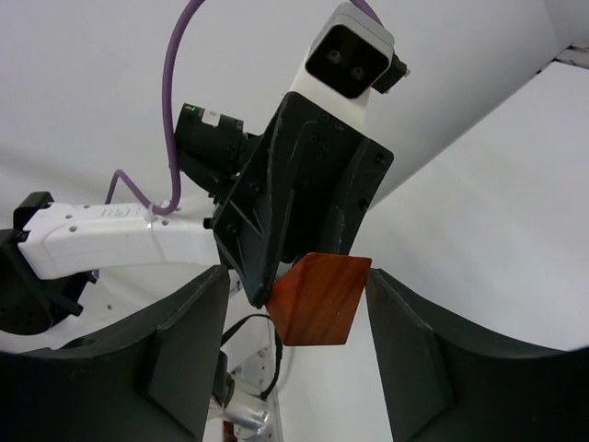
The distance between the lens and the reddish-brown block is six inches.
